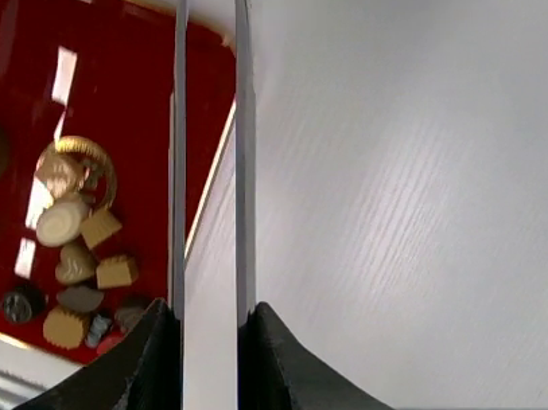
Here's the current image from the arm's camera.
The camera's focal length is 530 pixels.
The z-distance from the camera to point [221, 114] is 0.320 m.
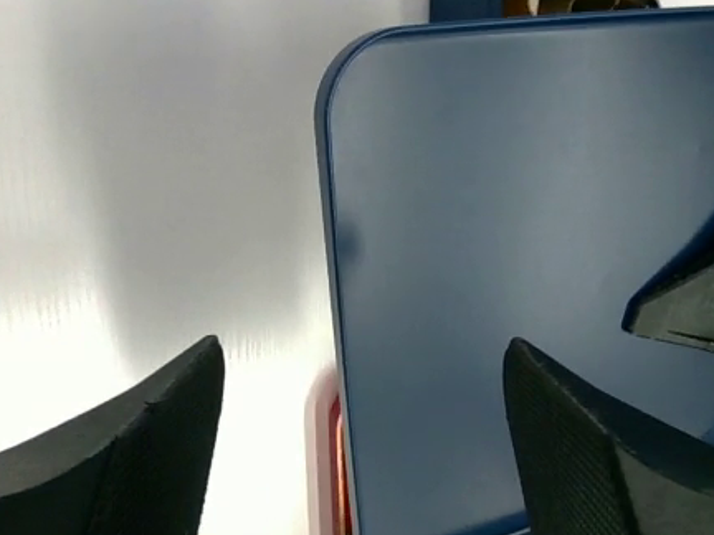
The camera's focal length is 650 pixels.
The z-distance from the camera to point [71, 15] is 0.300 m.
